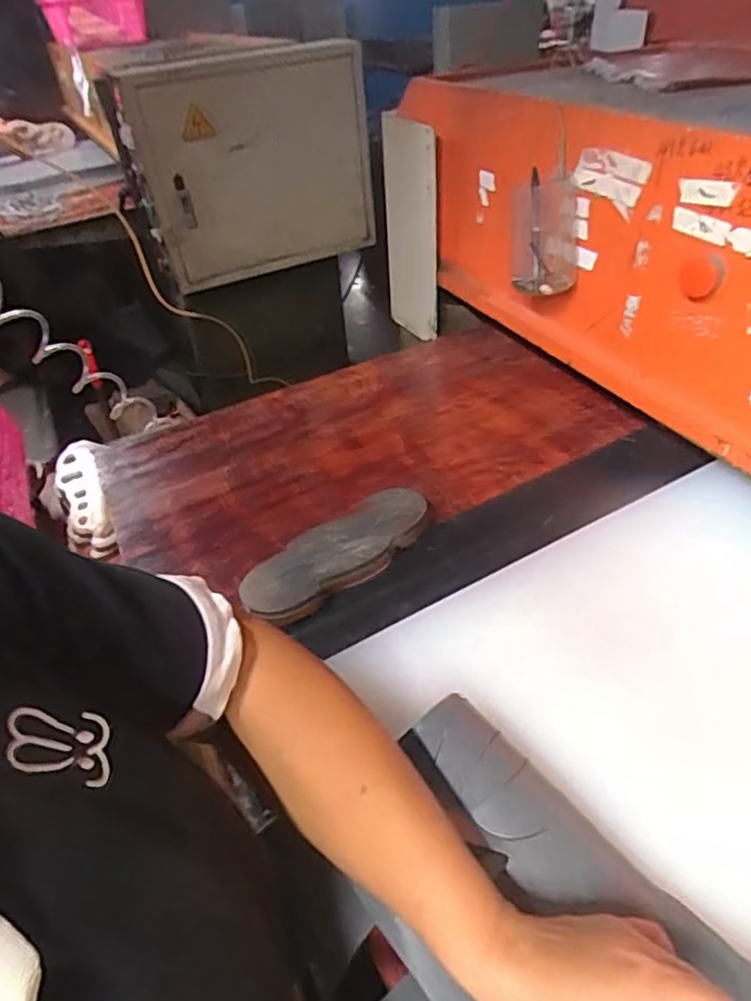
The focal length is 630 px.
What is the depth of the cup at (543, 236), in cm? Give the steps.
Endpoints: (547, 178), (546, 296)
Physical size ≈ 13.4 cm
Size in pixels = √((547 − 546)² + (296 − 178)²) = 118 px
Distance from the camera = focal length × physical size ÷ size in pixels = 630 × 13.4 ÷ 118 = 71.5 cm
